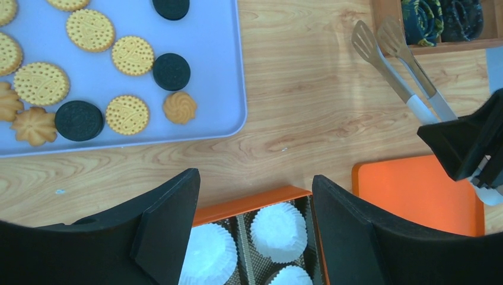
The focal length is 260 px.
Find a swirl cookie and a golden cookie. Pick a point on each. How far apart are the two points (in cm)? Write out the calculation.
Swirl cookie: pixel (180, 106), depth ≈ 32.8 cm
Golden cookie: pixel (41, 79), depth ≈ 27.7 cm
Difference in the image plane ≈ 14.0 cm
Depth difference = 32.8 − 27.7 = 5.1 cm
Straight-line distance = √(difference in the image plane² + depth difference²) = √(14.0² + 5.1²) = 14.9 cm
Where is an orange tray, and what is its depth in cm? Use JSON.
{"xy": [406, 185], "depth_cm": 47.6}
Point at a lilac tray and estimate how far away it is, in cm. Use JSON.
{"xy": [201, 37], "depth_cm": 34.6}
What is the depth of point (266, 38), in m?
0.382
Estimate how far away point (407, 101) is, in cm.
32.0
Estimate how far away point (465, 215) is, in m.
0.533
